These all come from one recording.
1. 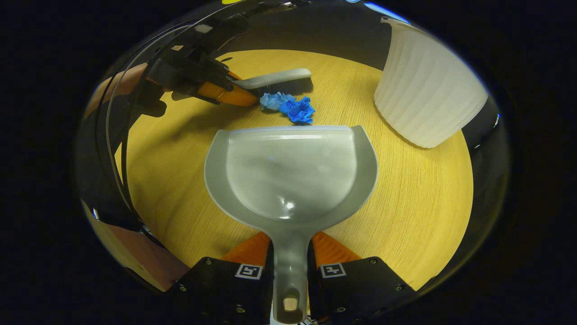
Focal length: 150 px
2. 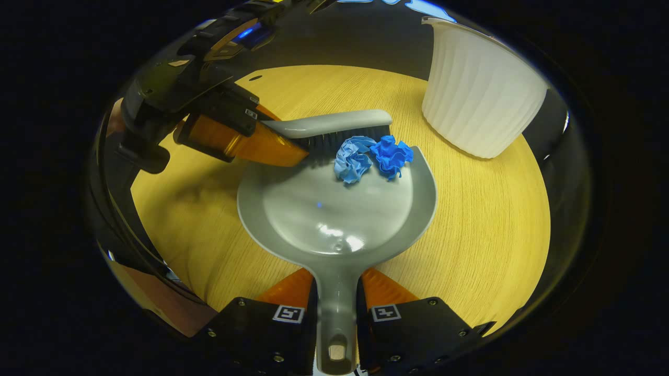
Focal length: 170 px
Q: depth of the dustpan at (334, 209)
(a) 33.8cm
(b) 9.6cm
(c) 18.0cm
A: c
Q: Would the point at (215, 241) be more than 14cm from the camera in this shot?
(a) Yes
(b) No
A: a
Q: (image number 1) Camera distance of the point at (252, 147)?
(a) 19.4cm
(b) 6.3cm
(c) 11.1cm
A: a
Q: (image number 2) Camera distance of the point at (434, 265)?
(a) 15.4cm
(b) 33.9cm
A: a
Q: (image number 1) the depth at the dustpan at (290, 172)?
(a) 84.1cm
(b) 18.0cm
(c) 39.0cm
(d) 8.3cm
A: b
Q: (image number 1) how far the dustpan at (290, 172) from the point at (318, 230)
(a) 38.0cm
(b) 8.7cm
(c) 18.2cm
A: b
